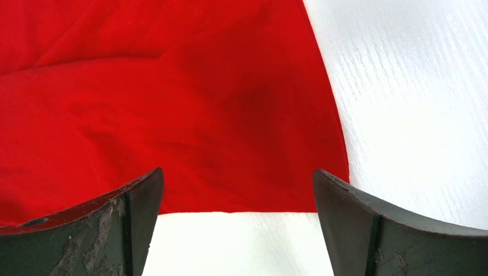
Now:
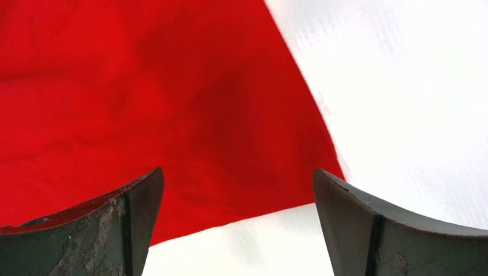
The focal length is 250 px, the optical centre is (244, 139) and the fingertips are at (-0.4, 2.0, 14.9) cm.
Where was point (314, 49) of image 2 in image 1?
[355, 67]
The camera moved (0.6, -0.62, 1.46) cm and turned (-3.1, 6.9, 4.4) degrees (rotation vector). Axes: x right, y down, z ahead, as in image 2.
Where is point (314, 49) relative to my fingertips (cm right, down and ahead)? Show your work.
Match in image 1: (355, 67)
Lens distortion: small
Corrected for the turn = (355, 67) rotated by (3.1, -6.9, -4.4) degrees = (316, 49)
Disparity in x = 316 - 314 = 2 px, too small to triangulate
Depth by eye ≈ 14.7 cm
Right of the camera = (x - centre x) × depth / focal length = (314 - 244) × 14.7 / 250 = 4.1 cm
Down from the camera = (y - centre y) × depth / focal length = (49 - 139) × 14.7 / 250 = -5.3 cm
Offset = (right, down, depth) - fingertips = (4.1, -5.3, 14.7) - (-0.4, 2.0, 14.9) = (4.5, -7.3, -0.2) cm
If I closed now, would that point be between the fingertips? no
